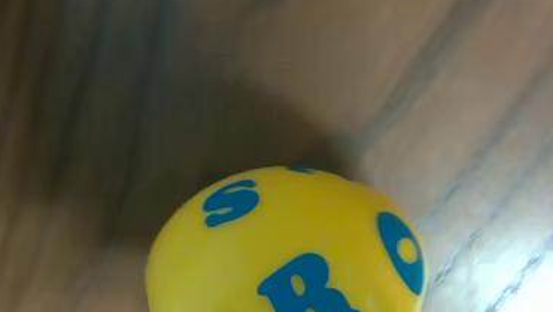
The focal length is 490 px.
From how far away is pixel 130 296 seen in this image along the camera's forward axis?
0.422 feet

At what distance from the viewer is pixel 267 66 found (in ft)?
0.380

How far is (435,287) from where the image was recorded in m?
0.120

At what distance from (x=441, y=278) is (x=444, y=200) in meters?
0.020

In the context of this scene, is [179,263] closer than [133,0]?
Yes

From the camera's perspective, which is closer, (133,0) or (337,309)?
(337,309)

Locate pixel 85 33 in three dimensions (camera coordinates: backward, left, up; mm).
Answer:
(-119, 46, 29)

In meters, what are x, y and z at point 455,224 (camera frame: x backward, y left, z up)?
(-0.117, -0.044, -0.017)

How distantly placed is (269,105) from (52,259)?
0.072 meters

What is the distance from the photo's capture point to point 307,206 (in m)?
0.077

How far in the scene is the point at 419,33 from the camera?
0.111 m

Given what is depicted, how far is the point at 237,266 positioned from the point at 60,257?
81mm

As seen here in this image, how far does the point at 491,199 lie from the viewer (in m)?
0.115

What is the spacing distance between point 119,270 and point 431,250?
0.267ft

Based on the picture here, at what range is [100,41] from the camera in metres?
0.119

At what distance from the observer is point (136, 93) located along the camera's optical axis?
0.120m

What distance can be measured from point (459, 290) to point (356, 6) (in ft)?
0.240

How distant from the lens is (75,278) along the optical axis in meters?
0.129

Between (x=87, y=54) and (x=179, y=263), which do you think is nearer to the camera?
(x=179, y=263)

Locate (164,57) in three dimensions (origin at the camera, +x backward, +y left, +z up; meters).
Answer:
(-0.118, 0.027, 0.023)

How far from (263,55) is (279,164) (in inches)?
1.02
